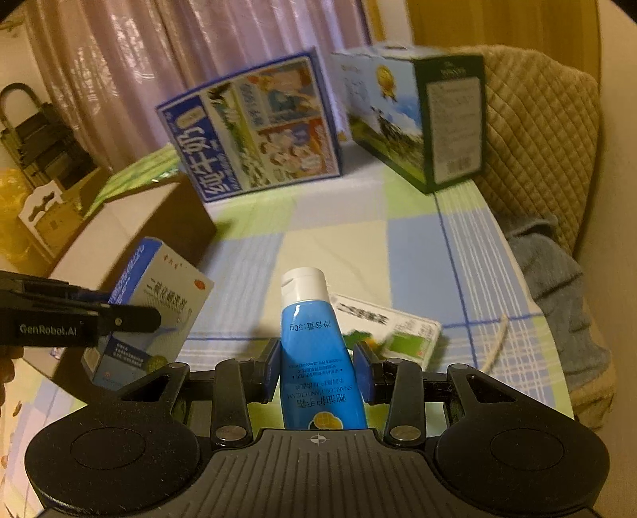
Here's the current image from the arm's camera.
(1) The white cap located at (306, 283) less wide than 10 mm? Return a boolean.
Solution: false
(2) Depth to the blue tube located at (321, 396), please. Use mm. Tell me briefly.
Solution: Roughly 124 mm from the viewpoint.
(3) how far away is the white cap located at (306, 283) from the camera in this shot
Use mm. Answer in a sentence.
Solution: The white cap located at (306, 283) sits about 154 mm away.
